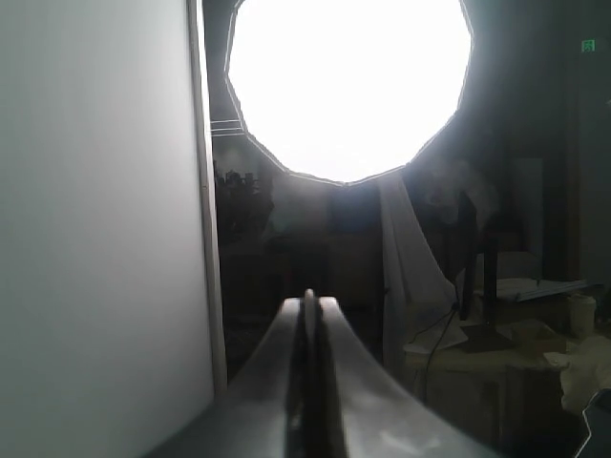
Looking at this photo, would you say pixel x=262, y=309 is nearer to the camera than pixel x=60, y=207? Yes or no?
No.
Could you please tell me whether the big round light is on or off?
The big round light is switched on and glowing very brightly.
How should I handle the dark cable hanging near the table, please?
Please move it gently and avoid pulling or snagging it, as it may be attached to something.
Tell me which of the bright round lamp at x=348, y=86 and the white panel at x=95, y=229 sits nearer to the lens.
The white panel.
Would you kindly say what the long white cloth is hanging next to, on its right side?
A cluttered table or bench
